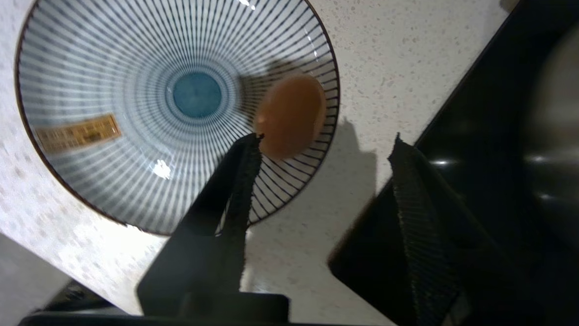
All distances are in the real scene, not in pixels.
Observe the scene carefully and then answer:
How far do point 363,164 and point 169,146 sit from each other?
0.466 feet

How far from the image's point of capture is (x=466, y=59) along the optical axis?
27.6 cm

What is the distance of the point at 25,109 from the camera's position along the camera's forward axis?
0.560ft

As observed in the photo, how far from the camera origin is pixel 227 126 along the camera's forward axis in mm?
221

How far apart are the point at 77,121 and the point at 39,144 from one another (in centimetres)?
2.3

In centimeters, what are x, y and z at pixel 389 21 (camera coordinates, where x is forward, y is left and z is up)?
(25.8, -8.2, 11.6)

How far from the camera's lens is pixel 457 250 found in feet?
0.252

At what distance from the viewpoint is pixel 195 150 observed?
21.3 cm

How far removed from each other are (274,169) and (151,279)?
13.1cm

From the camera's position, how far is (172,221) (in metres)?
0.196

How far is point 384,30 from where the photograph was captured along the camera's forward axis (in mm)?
257

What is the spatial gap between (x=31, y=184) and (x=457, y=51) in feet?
1.100

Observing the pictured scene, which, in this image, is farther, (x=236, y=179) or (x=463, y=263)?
(x=236, y=179)

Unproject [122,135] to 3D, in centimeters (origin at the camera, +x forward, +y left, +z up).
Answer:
(20.0, 10.5, 1.7)

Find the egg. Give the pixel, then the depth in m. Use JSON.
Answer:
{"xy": [290, 116], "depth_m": 0.171}

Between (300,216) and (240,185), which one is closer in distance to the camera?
(240,185)

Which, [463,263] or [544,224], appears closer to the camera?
[463,263]

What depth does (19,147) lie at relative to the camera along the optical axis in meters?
0.196
